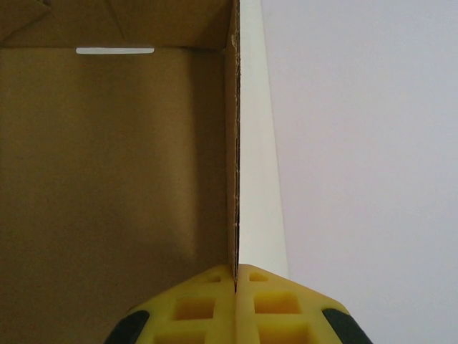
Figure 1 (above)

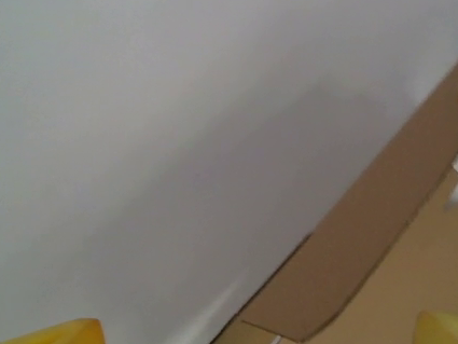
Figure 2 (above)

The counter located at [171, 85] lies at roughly 0.382m from the camera.
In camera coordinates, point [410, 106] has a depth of 0.386m.
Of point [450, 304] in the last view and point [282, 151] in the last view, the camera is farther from point [282, 151] in the last view.
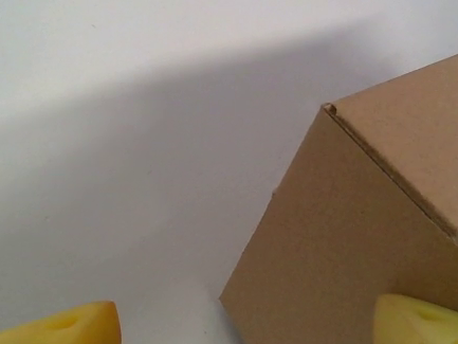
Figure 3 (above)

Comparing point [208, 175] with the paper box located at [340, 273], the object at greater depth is point [208, 175].
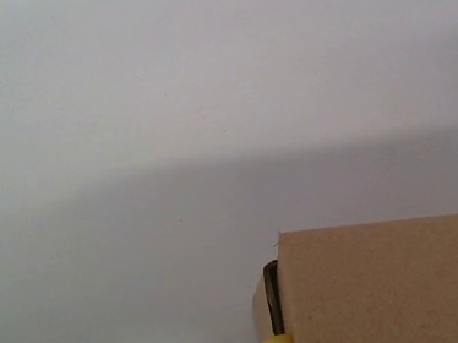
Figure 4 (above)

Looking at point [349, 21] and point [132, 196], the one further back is point [349, 21].
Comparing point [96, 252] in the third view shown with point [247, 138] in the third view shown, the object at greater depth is point [247, 138] in the third view shown.
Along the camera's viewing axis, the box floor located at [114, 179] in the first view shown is 0.129m out.
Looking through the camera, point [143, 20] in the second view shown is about 0.415m away.
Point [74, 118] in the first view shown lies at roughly 0.129m from the camera.
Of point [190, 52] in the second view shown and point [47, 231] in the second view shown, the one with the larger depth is point [190, 52] in the second view shown.
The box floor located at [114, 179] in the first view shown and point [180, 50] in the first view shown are 0.069m apart.
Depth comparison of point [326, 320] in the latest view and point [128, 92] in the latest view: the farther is point [128, 92] in the latest view.
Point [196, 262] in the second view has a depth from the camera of 0.313m.
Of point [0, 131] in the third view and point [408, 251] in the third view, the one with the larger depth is point [0, 131] in the third view.
